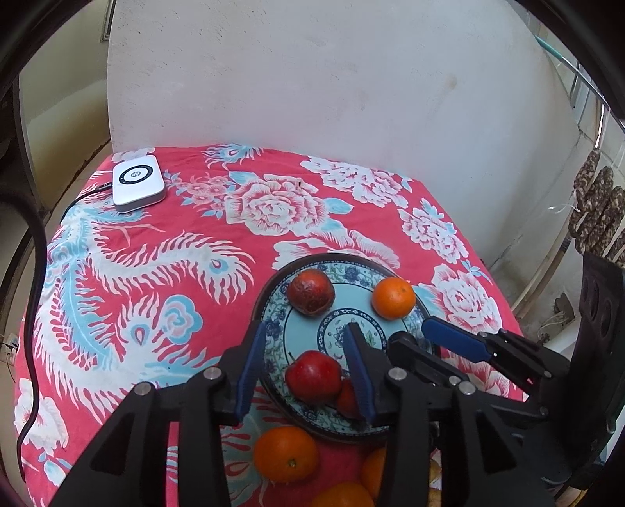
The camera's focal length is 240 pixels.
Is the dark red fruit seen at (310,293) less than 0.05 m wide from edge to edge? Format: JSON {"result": true}
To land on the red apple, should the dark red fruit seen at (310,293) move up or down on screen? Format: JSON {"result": "down"}
